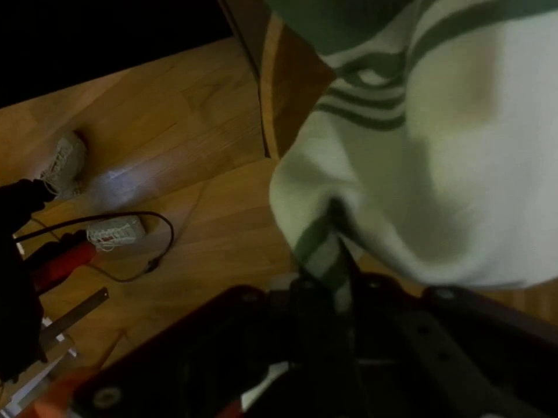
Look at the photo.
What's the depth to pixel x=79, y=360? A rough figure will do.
99 in.
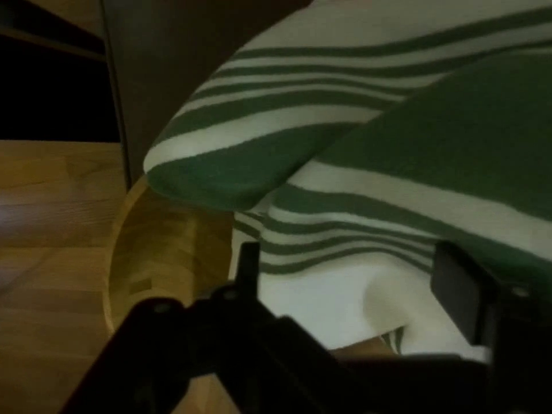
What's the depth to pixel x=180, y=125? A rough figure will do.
8 in.
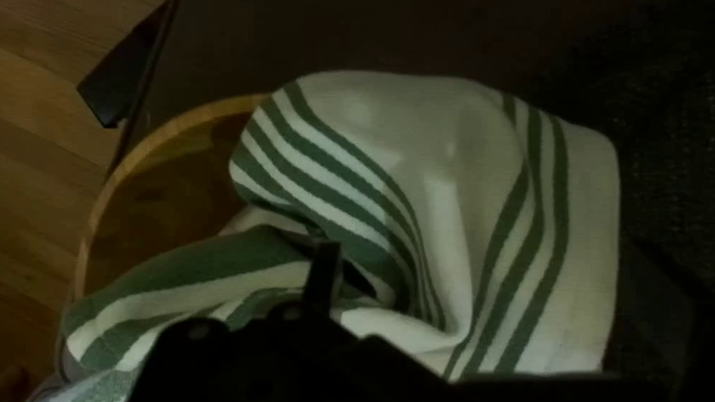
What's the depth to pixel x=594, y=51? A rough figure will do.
12 in.
